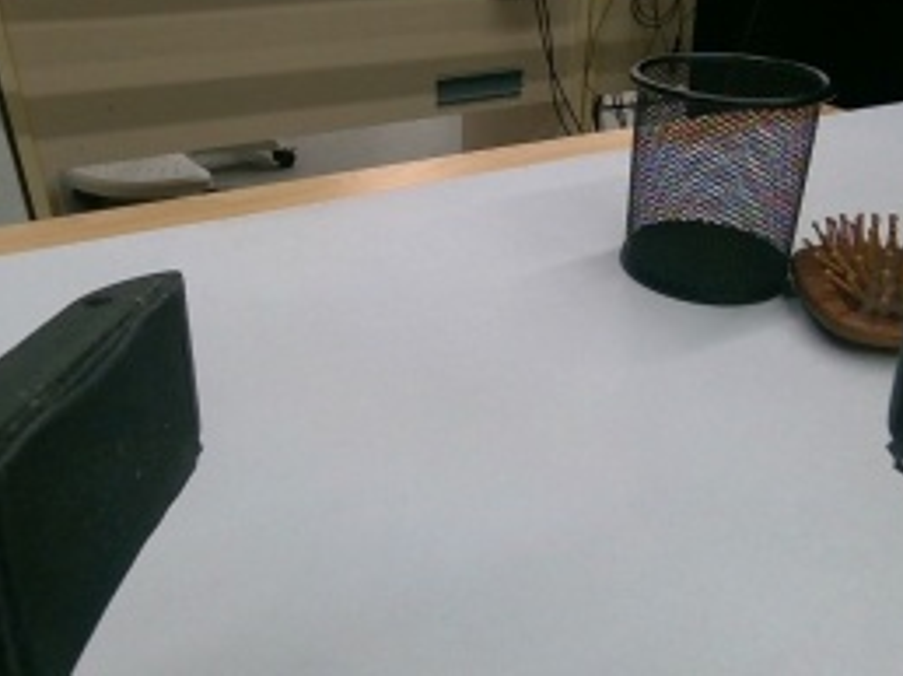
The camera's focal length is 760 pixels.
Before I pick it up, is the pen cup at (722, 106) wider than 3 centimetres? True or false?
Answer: true
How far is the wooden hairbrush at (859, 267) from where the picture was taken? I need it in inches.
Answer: 13 inches or so.
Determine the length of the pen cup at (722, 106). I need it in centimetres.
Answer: Around 13 centimetres long.
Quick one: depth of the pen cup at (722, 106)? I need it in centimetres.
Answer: The pen cup at (722, 106) sits about 31 centimetres away.
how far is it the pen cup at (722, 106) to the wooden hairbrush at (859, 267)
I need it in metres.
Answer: 0.10 metres or so.
